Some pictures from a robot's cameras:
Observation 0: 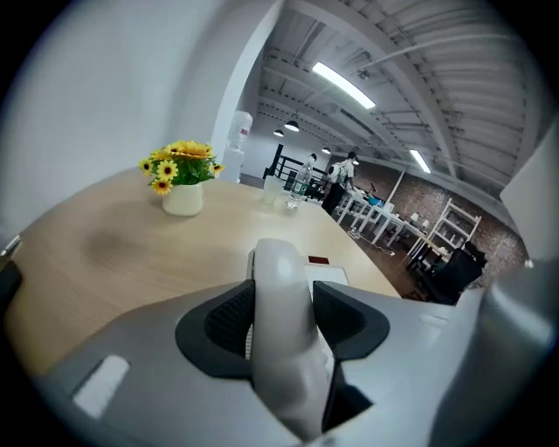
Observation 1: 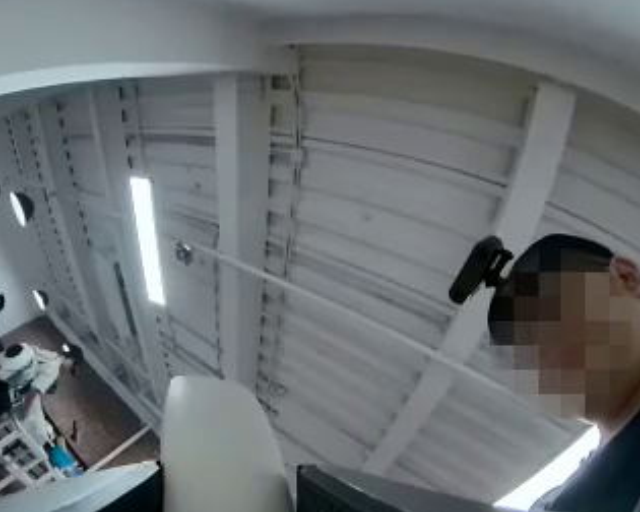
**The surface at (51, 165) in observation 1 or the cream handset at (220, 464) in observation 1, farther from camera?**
surface at (51, 165) in observation 1

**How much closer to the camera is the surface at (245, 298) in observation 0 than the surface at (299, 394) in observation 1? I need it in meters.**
2.8

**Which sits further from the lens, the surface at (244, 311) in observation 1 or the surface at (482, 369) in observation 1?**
surface at (244, 311) in observation 1

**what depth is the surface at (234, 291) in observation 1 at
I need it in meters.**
2.4

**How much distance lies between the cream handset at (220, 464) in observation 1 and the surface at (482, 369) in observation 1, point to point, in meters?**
2.2

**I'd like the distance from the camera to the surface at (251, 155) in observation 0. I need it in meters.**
5.2

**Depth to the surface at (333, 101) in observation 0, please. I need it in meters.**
2.5

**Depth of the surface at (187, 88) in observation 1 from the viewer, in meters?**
2.3

